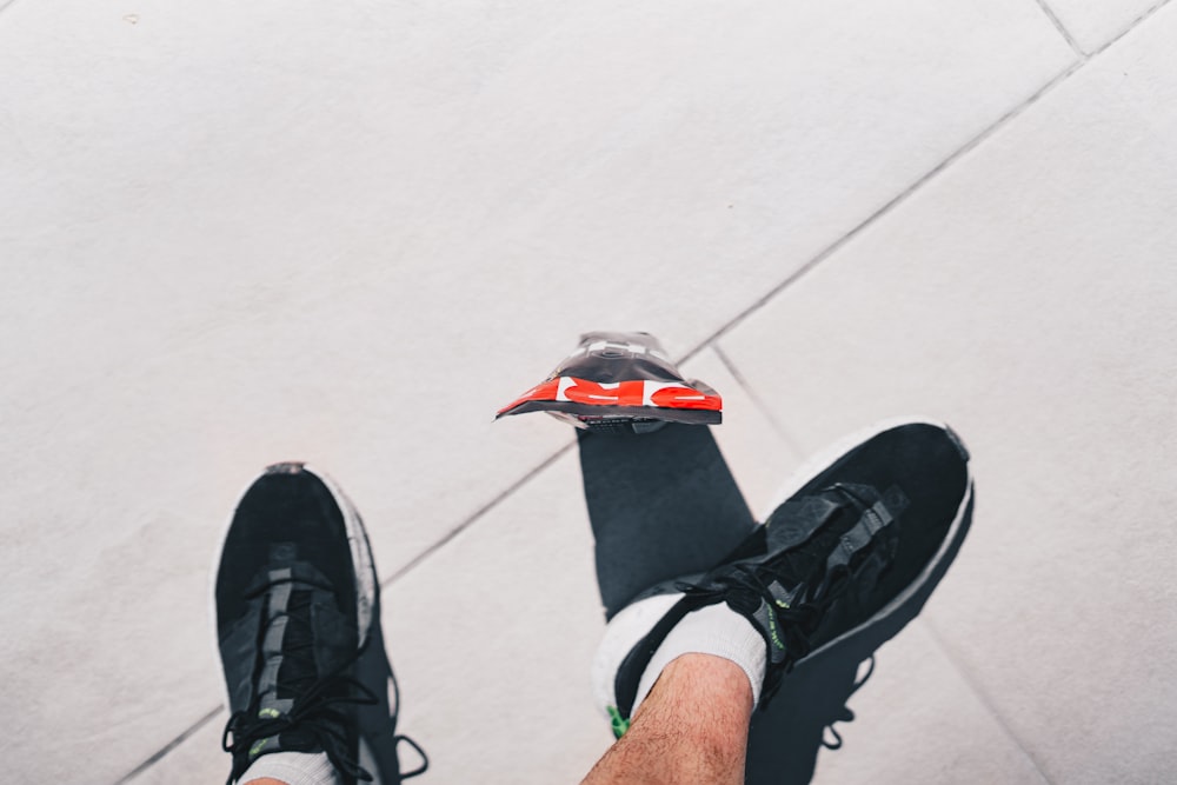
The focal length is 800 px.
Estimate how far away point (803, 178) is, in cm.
58.5
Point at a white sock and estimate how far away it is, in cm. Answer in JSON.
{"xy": [709, 640], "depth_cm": 50.2}
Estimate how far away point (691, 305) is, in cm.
57.7
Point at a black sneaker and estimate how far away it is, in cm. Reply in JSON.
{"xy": [819, 559], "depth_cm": 54.8}
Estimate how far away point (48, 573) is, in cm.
57.4
